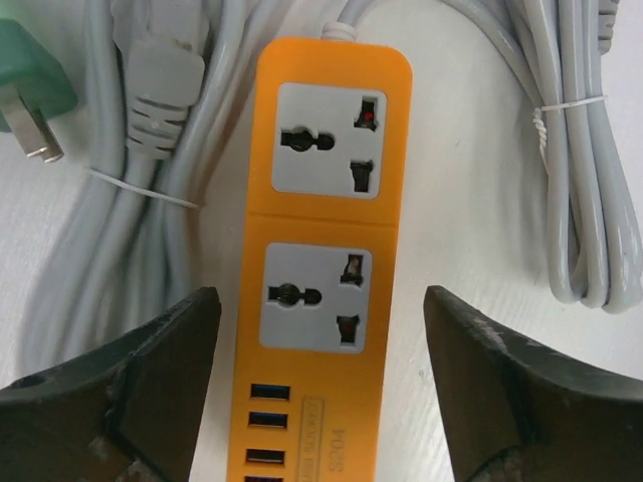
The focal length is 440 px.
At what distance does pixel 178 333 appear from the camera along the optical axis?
105mm

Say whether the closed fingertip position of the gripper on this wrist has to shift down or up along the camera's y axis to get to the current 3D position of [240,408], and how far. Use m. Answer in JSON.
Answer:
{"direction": "down", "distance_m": 0.030}

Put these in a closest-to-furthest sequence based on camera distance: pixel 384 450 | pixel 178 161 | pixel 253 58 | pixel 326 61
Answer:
1. pixel 326 61
2. pixel 178 161
3. pixel 253 58
4. pixel 384 450

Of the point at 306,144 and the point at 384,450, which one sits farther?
the point at 384,450

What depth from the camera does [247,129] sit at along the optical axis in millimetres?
160

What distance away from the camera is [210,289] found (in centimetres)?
13.8

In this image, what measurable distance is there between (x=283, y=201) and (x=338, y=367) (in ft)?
0.165

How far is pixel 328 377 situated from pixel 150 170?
8.3cm

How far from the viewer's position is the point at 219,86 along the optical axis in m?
0.131

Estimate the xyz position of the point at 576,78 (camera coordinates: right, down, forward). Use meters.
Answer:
(0.092, -0.059, 0.155)

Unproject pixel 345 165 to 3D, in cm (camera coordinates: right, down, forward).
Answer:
(0.7, -2.1, 11.8)

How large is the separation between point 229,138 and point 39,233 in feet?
0.236

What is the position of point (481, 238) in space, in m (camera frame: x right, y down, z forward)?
(0.070, -0.001, 0.188)

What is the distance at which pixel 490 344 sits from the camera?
93 mm

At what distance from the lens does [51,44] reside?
14.4 cm

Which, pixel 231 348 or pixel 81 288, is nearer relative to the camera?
pixel 81 288

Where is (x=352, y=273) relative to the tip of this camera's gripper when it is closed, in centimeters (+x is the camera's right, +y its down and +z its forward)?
(0.8, -1.0, -2.7)

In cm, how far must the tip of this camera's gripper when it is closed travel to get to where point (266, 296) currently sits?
3.1

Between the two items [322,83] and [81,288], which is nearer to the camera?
[322,83]

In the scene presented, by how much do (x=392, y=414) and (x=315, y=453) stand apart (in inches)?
2.43

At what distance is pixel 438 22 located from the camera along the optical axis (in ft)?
0.581

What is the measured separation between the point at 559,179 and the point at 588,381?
0.114 metres

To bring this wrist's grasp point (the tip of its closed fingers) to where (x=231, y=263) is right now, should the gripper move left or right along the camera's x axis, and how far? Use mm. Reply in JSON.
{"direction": "left", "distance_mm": 34}

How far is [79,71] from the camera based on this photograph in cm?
14.6

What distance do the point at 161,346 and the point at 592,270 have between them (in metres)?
0.158

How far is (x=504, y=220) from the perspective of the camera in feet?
0.625

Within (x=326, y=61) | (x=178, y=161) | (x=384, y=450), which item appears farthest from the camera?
(x=384, y=450)
